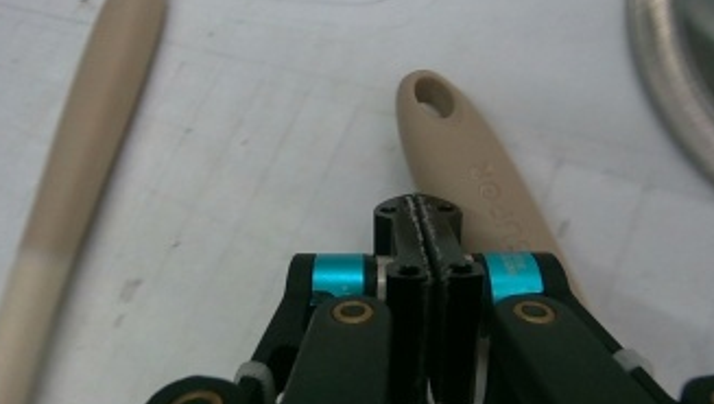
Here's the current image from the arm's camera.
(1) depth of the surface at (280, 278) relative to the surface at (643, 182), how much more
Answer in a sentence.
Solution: Along the depth axis, the surface at (280, 278) lies beyond the surface at (643, 182) by 2.6 cm.
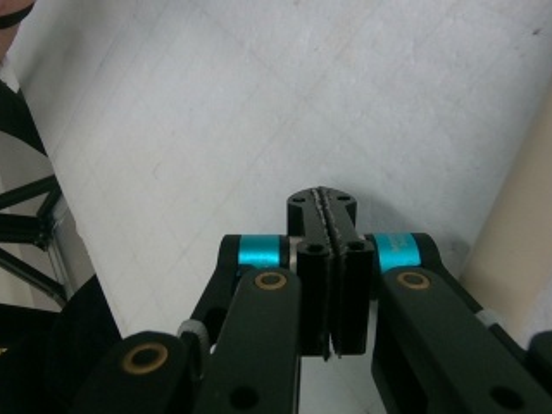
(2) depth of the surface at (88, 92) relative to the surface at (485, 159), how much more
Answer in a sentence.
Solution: Along the depth axis, the surface at (88, 92) lies beyond the surface at (485, 159) by 11.8 cm.
